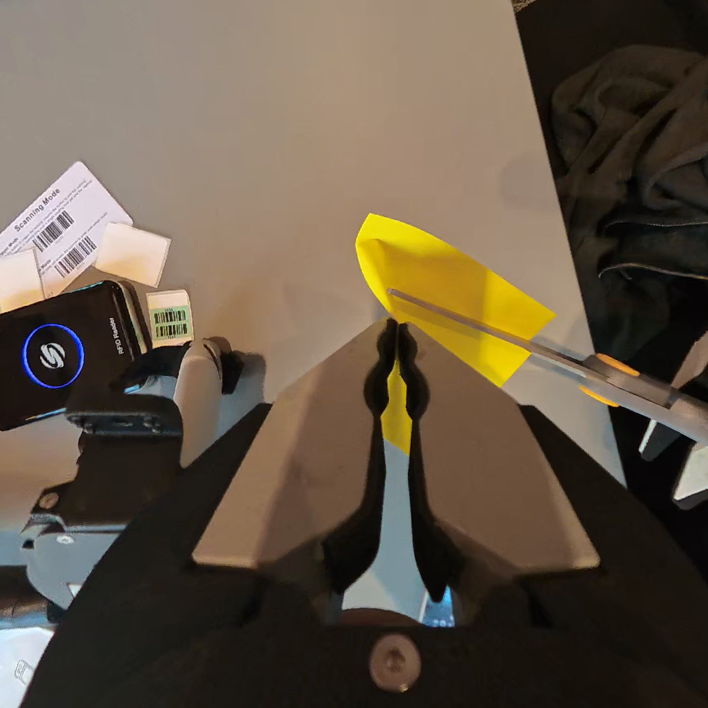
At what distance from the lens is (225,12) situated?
0.928ft

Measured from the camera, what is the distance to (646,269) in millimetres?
436

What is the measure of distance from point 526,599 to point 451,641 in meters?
0.01

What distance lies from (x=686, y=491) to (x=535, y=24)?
1.974 ft

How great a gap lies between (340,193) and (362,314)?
7.7cm

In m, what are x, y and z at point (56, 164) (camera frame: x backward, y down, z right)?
(-0.300, -0.121, -0.185)

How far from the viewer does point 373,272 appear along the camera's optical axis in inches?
6.01

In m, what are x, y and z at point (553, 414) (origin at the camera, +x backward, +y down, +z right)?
(-0.249, 0.037, 0.126)

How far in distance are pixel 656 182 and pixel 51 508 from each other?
503 millimetres

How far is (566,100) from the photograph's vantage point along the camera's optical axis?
505mm

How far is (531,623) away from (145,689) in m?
0.05

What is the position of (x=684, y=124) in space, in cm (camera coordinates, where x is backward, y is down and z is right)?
(-36.4, -21.1, 30.8)

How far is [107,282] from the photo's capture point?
0.28 m

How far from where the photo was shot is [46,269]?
301 mm

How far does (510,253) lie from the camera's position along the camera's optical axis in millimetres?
254

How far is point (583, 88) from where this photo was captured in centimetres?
50.4

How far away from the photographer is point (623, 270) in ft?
1.57
